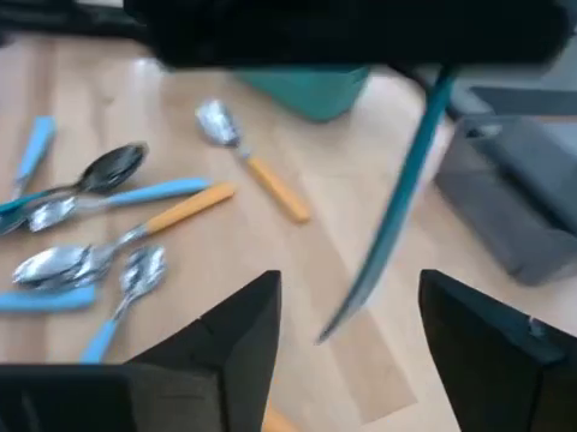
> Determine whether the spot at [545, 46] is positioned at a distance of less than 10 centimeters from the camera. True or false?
true
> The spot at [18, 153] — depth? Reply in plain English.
Estimated at 37.3 centimeters.
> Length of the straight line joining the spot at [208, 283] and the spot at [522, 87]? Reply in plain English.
That's roughly 370.8 centimeters.
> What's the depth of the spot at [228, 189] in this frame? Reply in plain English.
It's 39.0 centimeters away.
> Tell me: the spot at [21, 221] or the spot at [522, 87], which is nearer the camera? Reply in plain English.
The spot at [21, 221], it seems.
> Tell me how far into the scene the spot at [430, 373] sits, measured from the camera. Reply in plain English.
It's roughly 29.9 centimeters from the lens.
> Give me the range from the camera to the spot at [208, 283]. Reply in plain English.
31.7 centimeters or so.
